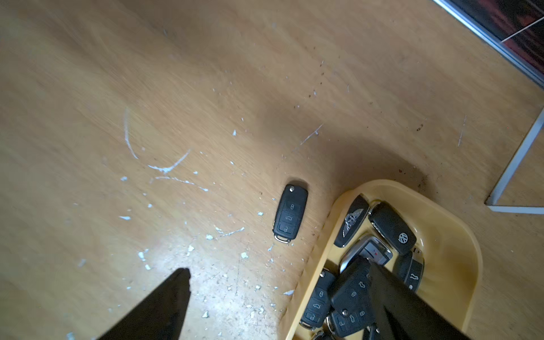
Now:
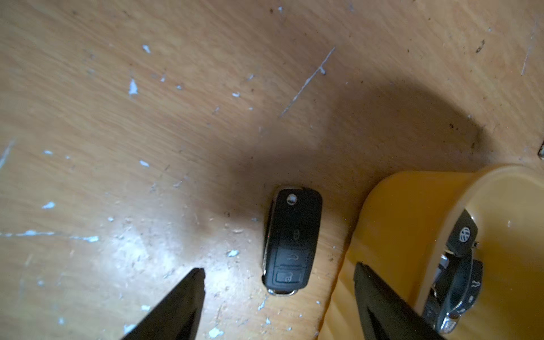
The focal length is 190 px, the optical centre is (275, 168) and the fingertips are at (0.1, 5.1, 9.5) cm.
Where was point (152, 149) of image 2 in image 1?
[235, 157]
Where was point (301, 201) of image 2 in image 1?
[296, 190]
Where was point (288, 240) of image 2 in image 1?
[287, 208]
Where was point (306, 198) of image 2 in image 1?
[299, 190]
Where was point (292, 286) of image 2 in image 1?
[287, 235]
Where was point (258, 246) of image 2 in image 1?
[273, 213]
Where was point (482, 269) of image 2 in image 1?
[421, 269]
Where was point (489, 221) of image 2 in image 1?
[428, 236]
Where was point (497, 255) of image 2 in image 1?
[435, 262]
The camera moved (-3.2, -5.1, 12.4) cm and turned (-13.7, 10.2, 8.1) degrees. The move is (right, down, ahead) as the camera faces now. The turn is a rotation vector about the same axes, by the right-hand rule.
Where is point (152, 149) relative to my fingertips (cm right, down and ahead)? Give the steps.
In image 1: (235, 157)
Lens distortion: small
Without the rotation = (235, 157) rotated by (13.7, -10.2, -8.1) degrees = (191, 117)
Parallax in x = 191 - 152 = 39 px
Pixels from centre = 191 - 275 = -84 px
Depth = (focal length · move right - pixels from centre · move ahead) / parallax = (190 · (-3.2) - (-84) · 12.4) / 39 = (-608 - (-1041.6)) / 39 = 433.6 / 39 = 11.1 cm
Right of the camera = (x - centre x) · depth / focal length = (152 - 275) · 11.1 / 190 = -7.2 cm
Down from the camera = (y - centre y) · depth / focal length = (149 - 168) · 11.1 / 190 = -1.1 cm
Offset = (right, down, depth) - fingertips = (-7.2, -1.1, 11.1) - (0.1, 5.1, 9.5) = (-7.3, -6.2, 1.6) cm
Would closing now pinch that exact spot? no
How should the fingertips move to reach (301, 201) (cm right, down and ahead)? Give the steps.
In image 1: (296, 190)
Lens distortion: small
Without the rotation = (296, 190) rotated by (13.7, -10.2, -8.1) degrees = (262, 144)
Parallax in y = 144 - 201 = -57 px
Pixels from centre = 144 - 168 = -24 px
Depth = (focal length · move down - pixels from centre · move ahead) / parallax = (190 · (-5.1) - (-24) · 12.4) / (-57) = (-969 - (-297.6)) / (-57) = -671.4 / (-57) = 11.8 cm
Right of the camera ≈ 1.6 cm
Down from the camera ≈ 1.9 cm
Offset = (right, down, depth) - fingertips = (1.6, 1.9, 11.8) - (0.1, 5.1, 9.5) = (1.5, -3.2, 2.3) cm
Would closing now pinch that exact spot? no
